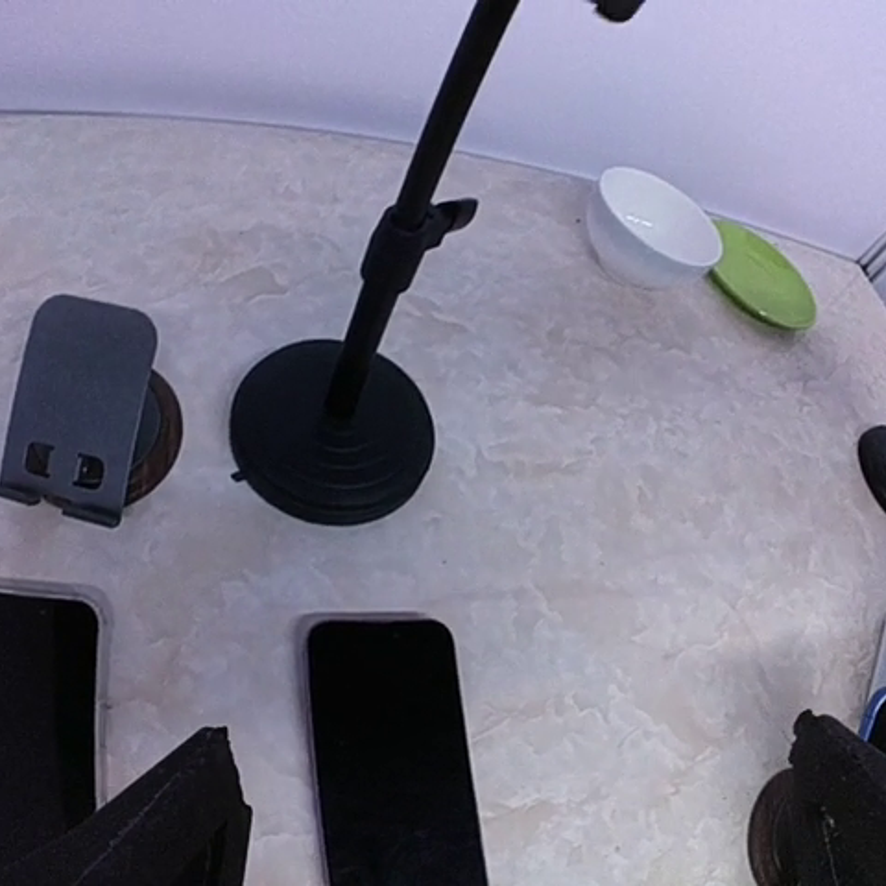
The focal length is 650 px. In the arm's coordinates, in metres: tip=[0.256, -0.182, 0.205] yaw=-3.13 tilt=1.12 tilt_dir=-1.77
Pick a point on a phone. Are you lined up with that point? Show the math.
Phone: pixel (397, 802)
Spot straight below the gripper: (337, 811)
Offset right in the image ≈ 0.026 m
Offset up in the image ≈ 0.007 m
Image right, in the arm's axes = (cos(yaw), sin(yaw)) = (cos(-3.13), sin(-3.13)) = (-1.000, -0.012)
Image up, in the arm's axes = (-sin(yaw), cos(yaw)) = (0.012, -1.000)
Move = offset right × image right + offset up × image up = 0.026 × (-1.000, -0.012) + 0.007 × (0.012, -1.000) = (-0.026, -0.007) m
Target = tip + move = (0.256, -0.182) + (-0.026, -0.007) = (0.230, -0.189) m
Length of the move = √((-0.026)² + (-0.007)²) = 0.027 m
Lined up (within 0.02 m)? 0.027 ≥ 0.02, so no
